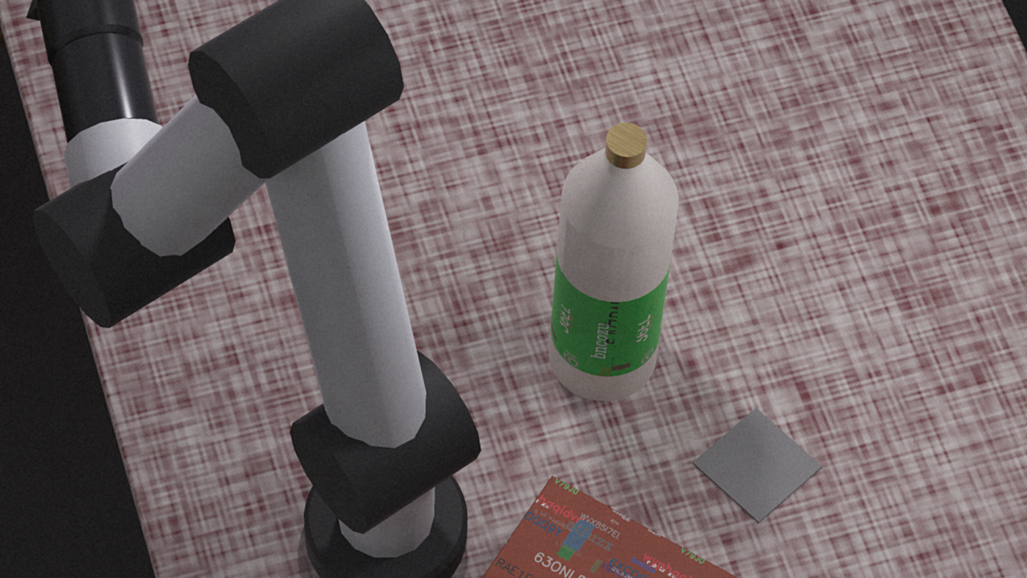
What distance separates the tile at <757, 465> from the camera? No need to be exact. 2.5 m
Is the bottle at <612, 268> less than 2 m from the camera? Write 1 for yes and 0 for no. 0
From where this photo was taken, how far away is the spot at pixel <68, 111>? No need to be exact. 2.2 m
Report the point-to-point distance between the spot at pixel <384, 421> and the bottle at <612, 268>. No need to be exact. 0.2 m
